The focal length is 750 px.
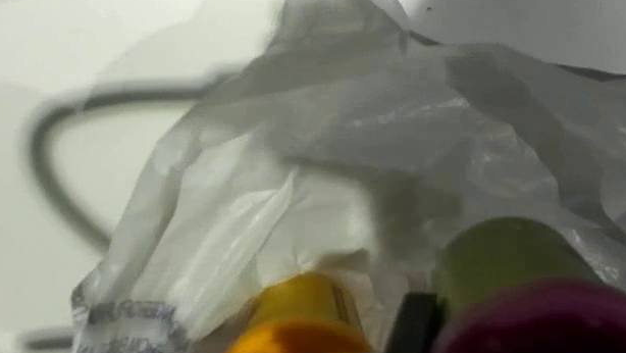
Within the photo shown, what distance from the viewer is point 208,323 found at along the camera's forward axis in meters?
0.226

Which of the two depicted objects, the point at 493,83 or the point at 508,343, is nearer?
the point at 508,343

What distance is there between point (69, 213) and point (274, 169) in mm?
95

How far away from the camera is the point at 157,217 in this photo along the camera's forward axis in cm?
20.8

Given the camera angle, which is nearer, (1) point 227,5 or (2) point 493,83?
(2) point 493,83

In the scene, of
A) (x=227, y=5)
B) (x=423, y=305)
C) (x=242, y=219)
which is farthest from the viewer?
(x=227, y=5)

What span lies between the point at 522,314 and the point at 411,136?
7.1cm

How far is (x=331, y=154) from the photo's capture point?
7.40 inches

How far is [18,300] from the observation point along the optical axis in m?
0.265

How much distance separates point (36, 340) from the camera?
26.9 cm

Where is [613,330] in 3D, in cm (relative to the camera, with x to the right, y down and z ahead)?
(5.1, 2.6, 12.2)

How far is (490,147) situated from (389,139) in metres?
0.025

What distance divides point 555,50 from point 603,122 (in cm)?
6.5

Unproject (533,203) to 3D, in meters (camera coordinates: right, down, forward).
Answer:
(0.055, 0.007, 0.181)

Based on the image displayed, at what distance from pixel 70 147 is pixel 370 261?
110mm

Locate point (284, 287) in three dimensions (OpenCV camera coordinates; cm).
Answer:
(-0.8, 3.1, 20.7)

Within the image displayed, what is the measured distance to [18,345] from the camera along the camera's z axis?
27.0 cm

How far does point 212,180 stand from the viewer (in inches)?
7.76

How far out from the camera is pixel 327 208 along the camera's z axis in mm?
196

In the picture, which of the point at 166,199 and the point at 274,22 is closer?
the point at 166,199

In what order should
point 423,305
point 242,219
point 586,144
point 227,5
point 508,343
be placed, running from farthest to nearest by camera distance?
point 227,5
point 242,219
point 586,144
point 423,305
point 508,343

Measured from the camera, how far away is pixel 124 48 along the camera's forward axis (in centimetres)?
24.0

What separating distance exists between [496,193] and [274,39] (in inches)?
3.57
